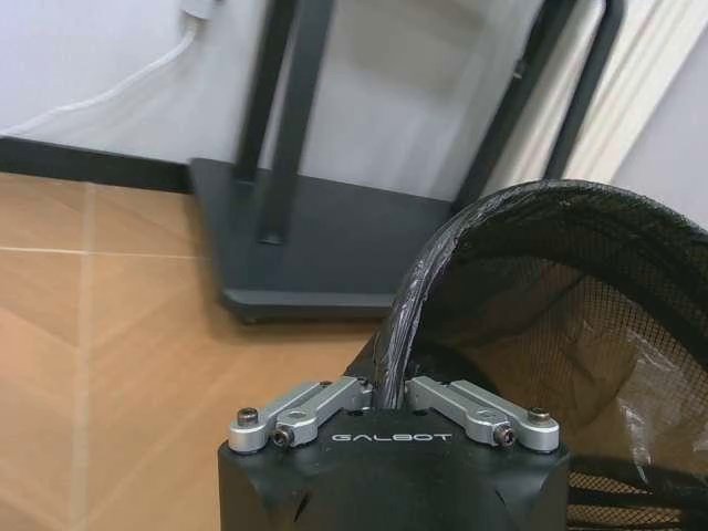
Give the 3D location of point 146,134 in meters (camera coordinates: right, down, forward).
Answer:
(-0.367, -0.240, 0.756)

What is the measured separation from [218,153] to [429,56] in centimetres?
47.5

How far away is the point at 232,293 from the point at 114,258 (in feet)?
0.76

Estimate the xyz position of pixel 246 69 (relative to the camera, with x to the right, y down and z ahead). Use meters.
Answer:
(-0.194, -0.356, 0.761)

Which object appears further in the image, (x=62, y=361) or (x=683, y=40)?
(x=683, y=40)

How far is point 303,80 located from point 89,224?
0.39 metres

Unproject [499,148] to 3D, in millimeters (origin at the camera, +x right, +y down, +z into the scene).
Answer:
(308, -265, 937)

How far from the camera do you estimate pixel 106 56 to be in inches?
26.38

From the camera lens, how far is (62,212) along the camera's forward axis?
0.66 metres

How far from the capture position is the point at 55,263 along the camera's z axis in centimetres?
55.6

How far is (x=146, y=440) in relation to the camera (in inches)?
15.57

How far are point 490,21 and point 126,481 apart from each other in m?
1.01

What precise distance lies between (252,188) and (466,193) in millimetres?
508

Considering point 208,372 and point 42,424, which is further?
point 208,372

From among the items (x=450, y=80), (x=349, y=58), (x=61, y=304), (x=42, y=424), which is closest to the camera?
(x=42, y=424)

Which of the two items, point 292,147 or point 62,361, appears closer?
point 62,361

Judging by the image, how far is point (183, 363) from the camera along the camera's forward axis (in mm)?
489

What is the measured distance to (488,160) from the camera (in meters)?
0.95

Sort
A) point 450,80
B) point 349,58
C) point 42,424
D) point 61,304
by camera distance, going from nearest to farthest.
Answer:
point 42,424 < point 61,304 < point 349,58 < point 450,80

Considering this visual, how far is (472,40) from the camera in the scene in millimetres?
919

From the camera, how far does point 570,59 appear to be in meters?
0.90

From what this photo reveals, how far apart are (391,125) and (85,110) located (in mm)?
576

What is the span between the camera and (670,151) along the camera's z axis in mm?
1066
